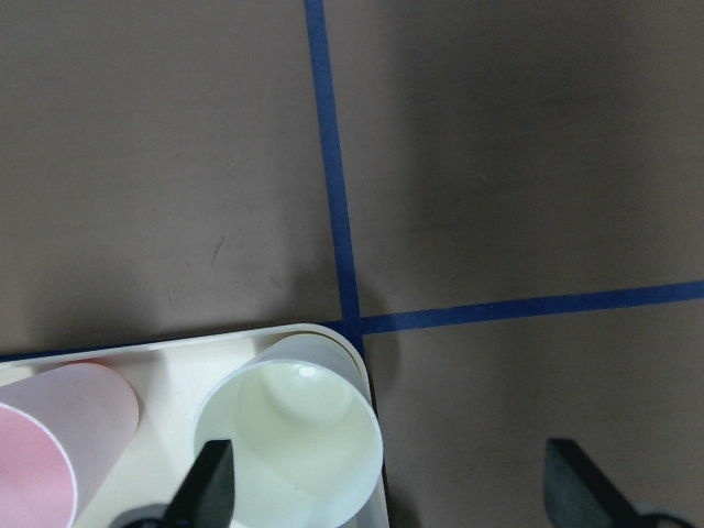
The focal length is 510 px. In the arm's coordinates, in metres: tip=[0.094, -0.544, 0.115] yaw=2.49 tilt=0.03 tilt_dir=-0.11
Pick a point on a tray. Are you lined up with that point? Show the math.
Tray: pixel (172, 374)
Spot straight below the gripper: (383, 347)
Gap right in the picture ≈ -0.114 m
Gap up in the picture ≈ -0.013 m
Picture right, in the arm's axes = (cos(yaw), sin(yaw)) = (cos(2.49), sin(2.49)) = (-0.795, 0.606)
Picture up, in the arm's axes = (-sin(yaw), cos(yaw)) = (-0.606, -0.795)
Move = gap right * picture right + gap up * picture up = -0.114 * (-0.795, 0.606) + (-0.013) * (-0.606, -0.795) = (0.099, -0.059) m
Goal = tip + move = (0.094, -0.544) + (0.099, -0.059) = (0.193, -0.603) m
Distance to move = sqrt(0.099^2 + (-0.059)^2) = 0.115 m
Lined up (within 0.02 m)? 0.115 >= 0.02, so no
